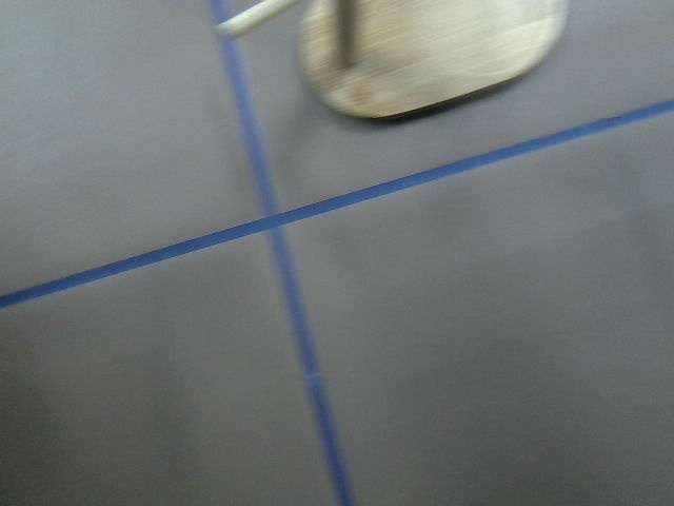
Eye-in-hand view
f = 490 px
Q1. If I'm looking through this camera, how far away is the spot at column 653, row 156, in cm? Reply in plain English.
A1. From the lens, the spot at column 653, row 156 is about 41.5 centimetres away.

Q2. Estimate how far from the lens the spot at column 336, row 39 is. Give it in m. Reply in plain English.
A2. From where the picture was taken, the spot at column 336, row 39 is about 0.396 metres away.

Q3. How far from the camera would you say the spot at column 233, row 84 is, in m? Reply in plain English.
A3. The spot at column 233, row 84 sits 0.424 metres from the camera.

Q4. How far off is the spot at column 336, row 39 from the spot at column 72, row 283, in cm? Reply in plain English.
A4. A string stretched from the spot at column 72, row 283 to the spot at column 336, row 39 would measure 29.9 centimetres.

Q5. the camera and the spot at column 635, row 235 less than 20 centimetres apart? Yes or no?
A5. No

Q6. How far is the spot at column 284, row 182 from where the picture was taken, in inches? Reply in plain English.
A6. In this image, the depth of the spot at column 284, row 182 is roughly 16.5 inches.

